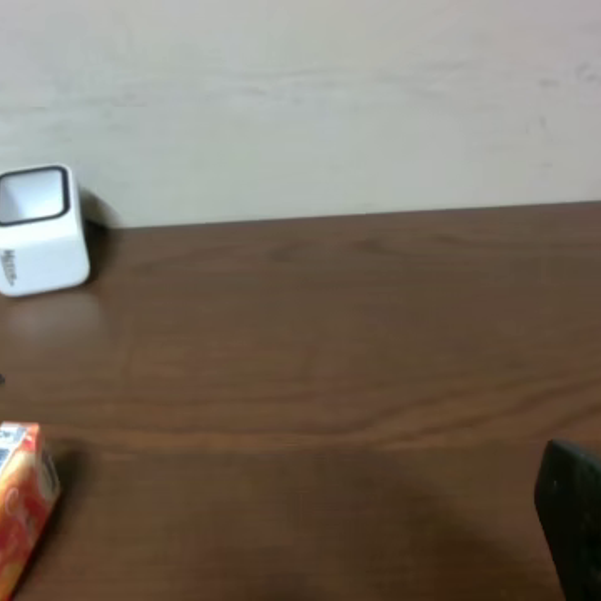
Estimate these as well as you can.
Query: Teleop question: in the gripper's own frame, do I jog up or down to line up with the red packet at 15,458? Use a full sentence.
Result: For pointing at the red packet at 15,458, the required vertical shift in the tool frame is down.
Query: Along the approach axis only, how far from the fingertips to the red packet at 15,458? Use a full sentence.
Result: The fingertips would draw level with the red packet at 15,458 after a forward move of 0.129 meters.
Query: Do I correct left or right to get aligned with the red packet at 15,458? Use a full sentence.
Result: Measured against the claw, the red packet at 15,458 lies left.
